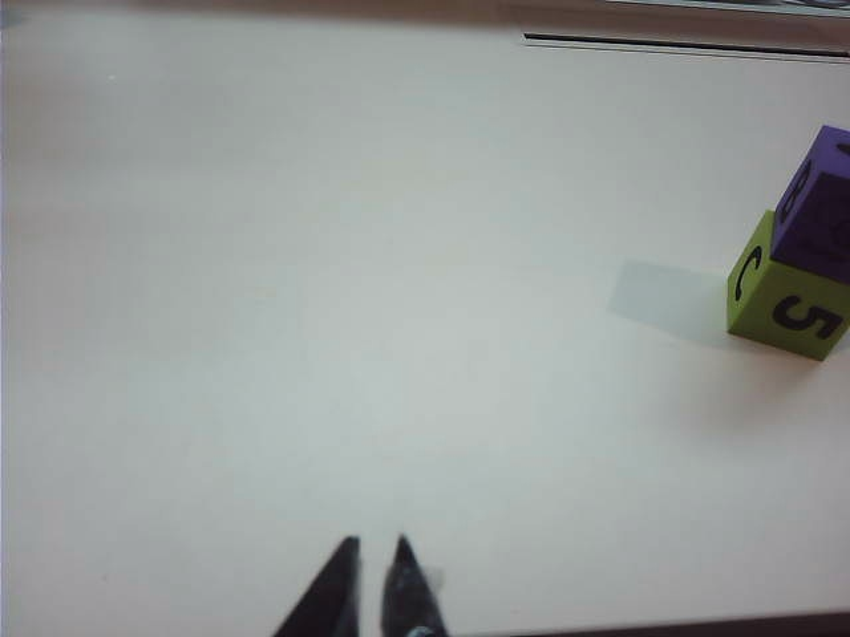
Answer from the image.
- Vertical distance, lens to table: 8.8 inches
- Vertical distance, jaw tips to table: 5.0 inches
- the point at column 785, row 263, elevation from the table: 2.0 inches
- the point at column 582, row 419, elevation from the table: 0.0 inches
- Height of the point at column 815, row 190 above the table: 3.5 inches
